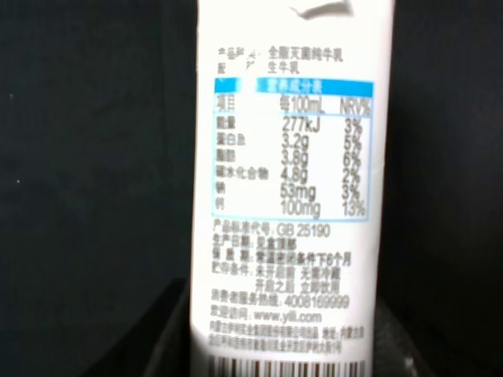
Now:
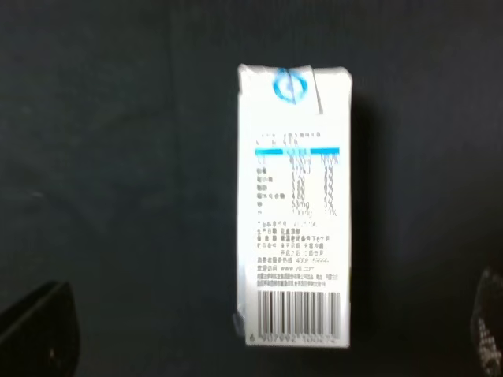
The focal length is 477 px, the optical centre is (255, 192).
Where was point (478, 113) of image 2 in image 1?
[485, 91]
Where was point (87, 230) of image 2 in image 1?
[66, 215]
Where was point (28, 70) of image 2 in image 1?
[5, 41]
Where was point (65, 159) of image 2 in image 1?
[44, 137]
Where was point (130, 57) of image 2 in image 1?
[115, 28]
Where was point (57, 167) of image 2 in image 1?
[34, 146]
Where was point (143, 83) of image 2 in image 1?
[130, 55]
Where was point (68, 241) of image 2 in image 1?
[46, 227]
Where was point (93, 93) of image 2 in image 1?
[75, 66]
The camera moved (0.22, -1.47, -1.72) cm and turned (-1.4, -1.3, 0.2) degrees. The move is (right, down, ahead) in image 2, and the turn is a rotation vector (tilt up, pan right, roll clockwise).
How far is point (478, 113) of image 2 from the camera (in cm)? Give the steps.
Same point in image 1: (485, 91)
Lens distortion: small
Without the rotation = (485, 91) rotated by (1.4, 1.3, -0.2) degrees = (499, 77)
Parallax in y = 77 − 113 = -36 px
Pixels from centre = 77 − 192 = -115 px
Depth = (focal length × move down − pixels from centre × move ahead) ÷ parallax = (477 × (-1.47) − (-115) × (-1.72)) ÷ (-36) = (-701.19 − 197.8) ÷ (-36) = -898.99 ÷ (-36) = 25.0 cm
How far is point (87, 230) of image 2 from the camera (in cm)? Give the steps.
Same point in image 1: (66, 215)
Lens distortion: small
Without the rotation = (66, 215) rotated by (1.4, 1.3, -0.2) degrees = (79, 204)
Parallax in y = 204 − 230 = -26 px
Pixels from centre = 204 − 192 = 12 px
Depth = (focal length × move down − pixels from centre × move ahead) ÷ parallax = (477 × (-1.47) − 12 × (-1.72)) ÷ (-26) = (-701.19 − (-20.64)) ÷ (-26) = -680.55 ÷ (-26) = 26.2 cm
